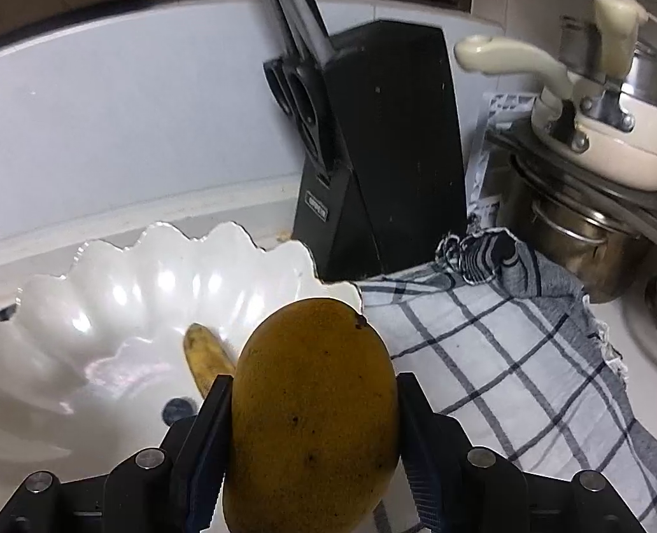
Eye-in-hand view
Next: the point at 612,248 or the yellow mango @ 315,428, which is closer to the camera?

yellow mango @ 315,428

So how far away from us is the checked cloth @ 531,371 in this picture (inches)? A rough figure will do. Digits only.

11

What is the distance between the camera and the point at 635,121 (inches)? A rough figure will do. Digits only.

10

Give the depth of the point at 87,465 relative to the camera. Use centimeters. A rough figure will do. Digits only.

20

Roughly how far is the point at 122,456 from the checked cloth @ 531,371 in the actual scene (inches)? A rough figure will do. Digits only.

13

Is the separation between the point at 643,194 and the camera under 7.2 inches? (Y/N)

N.

